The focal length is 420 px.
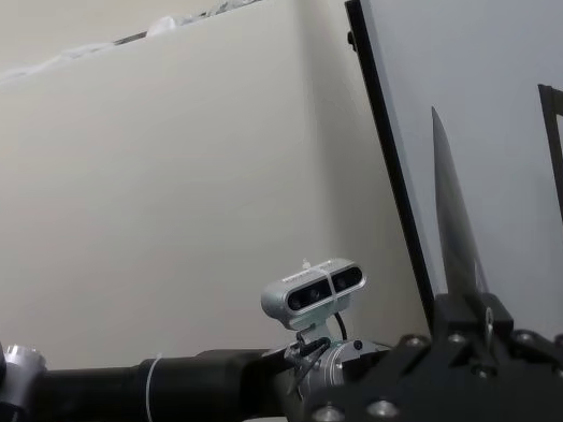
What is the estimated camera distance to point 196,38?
2.485 feet

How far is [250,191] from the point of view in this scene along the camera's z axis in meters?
0.779

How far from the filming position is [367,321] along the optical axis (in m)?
0.800

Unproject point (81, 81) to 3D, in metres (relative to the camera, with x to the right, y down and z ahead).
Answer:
(-0.372, -0.242, 0.790)

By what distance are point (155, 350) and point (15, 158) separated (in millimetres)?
458

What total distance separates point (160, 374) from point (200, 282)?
39.2cm

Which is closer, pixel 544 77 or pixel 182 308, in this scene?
pixel 544 77

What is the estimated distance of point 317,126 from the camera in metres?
0.752

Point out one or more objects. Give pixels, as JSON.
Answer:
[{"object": "knife", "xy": [452, 219]}]

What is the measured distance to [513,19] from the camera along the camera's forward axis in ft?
0.824

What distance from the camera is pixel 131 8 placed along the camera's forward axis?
33.63 inches

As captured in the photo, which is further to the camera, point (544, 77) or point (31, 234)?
point (31, 234)

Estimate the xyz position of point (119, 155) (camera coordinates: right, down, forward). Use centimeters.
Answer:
(-30.1, -10.4, 79.5)

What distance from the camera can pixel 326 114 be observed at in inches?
29.43

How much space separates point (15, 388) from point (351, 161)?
0.573 meters

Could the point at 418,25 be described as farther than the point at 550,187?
Yes

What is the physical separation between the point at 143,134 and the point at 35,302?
39.8 centimetres

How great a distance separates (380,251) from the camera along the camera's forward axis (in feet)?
2.545
